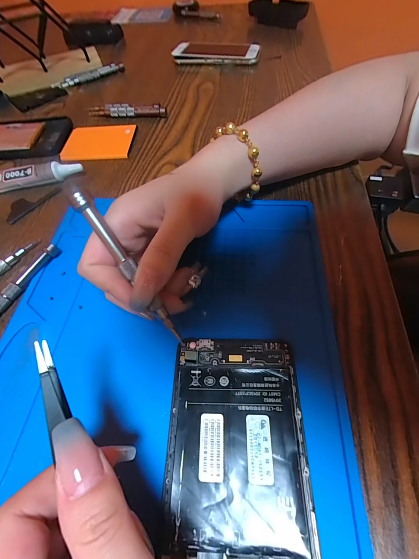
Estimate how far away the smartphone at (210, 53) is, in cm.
41.5
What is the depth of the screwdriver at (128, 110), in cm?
33.6
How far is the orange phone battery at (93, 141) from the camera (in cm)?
30.5
